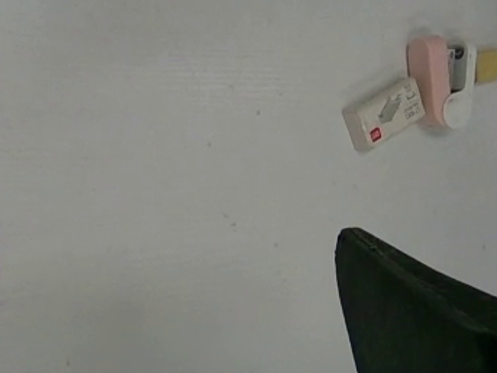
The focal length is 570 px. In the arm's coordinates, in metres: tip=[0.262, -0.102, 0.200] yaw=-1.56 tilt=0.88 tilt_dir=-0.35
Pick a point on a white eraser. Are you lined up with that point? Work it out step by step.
White eraser: pixel (396, 108)
Where the gripper would land, going straight down: (44, 179)
Error right in the picture ≈ 0.232 m
Error up in the picture ≈ 0.042 m
Picture right, in the arm's axes = (cos(yaw), sin(yaw)) = (cos(-1.56), sin(-1.56)) = (0.011, -1.000)
Picture up, in the arm's axes = (-sin(yaw), cos(yaw)) = (1.000, 0.011)
Move = error right * picture right + error up * picture up = 0.232 * (0.011, -1.000) + 0.042 * (1.000, 0.011) = (0.045, -0.232) m
Goal = tip + move = (0.262, -0.102) + (0.045, -0.232) = (0.307, -0.334) m
Length of the move = sqrt(0.045^2 + (-0.232)^2) = 0.236 m
Lined up (within 0.02 m)? 0.236 >= 0.02, so no
